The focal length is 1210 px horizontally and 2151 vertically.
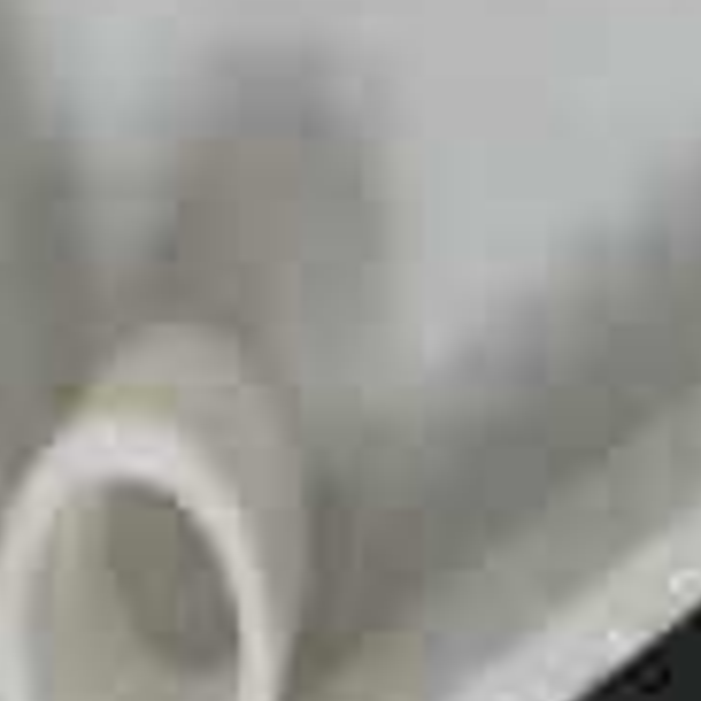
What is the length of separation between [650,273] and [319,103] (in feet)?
0.150

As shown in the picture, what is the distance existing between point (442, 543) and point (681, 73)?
0.160 ft

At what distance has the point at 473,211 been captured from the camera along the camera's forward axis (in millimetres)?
163

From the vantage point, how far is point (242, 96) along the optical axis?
0.165m

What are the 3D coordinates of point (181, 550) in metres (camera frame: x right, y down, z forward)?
(-0.023, 0.016, 0.172)

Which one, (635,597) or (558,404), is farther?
(558,404)

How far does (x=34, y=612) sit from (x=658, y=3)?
0.088m

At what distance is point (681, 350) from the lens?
0.532ft

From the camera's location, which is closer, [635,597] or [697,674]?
[635,597]

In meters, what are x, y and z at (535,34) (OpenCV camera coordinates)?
(0.024, -0.023, 0.159)

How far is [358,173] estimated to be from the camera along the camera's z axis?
0.165 metres

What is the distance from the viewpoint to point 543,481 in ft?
0.547

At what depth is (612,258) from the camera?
162 mm

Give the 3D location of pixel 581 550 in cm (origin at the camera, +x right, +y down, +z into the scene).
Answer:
(2.8, 1.4, 14.8)

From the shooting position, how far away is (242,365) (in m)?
0.162

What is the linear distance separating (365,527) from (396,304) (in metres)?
0.018

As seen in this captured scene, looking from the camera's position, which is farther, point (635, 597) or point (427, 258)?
point (427, 258)

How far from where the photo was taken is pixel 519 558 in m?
0.161

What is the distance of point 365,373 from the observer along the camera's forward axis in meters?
0.168

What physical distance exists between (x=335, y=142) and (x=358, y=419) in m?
0.021
